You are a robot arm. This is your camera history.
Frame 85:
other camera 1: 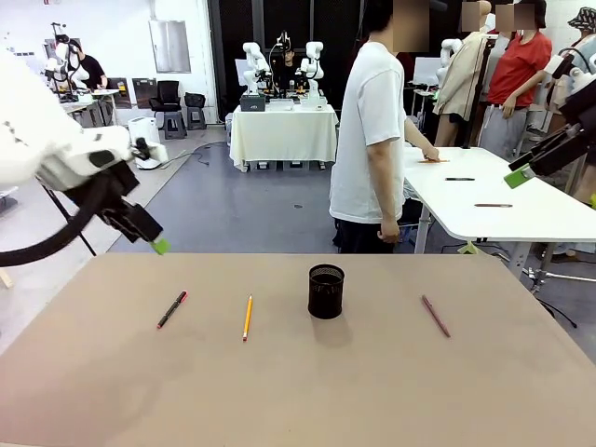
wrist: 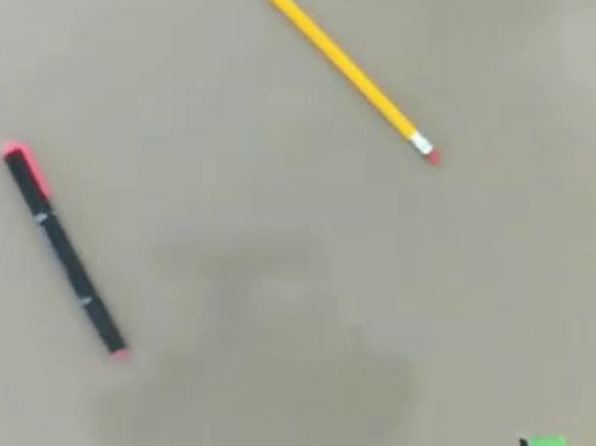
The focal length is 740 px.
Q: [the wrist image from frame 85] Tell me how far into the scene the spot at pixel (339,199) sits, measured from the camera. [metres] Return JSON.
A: {"answer_m": 0.410}
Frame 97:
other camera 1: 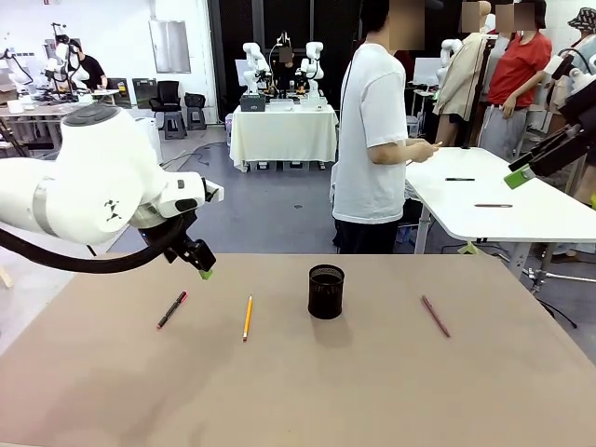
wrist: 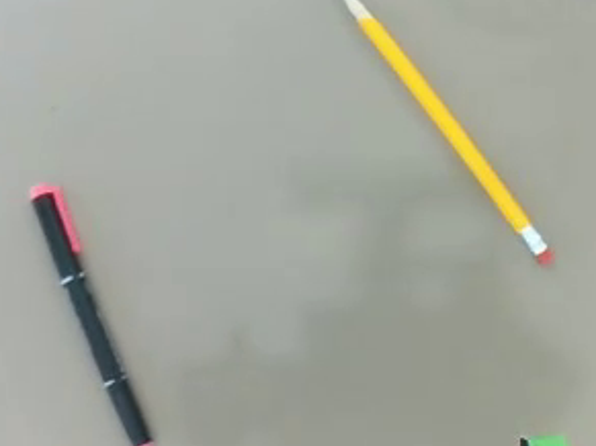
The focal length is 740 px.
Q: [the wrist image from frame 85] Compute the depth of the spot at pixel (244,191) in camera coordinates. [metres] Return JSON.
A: {"answer_m": 0.408}
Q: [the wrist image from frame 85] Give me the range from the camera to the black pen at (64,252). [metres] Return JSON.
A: {"answer_m": 0.391}
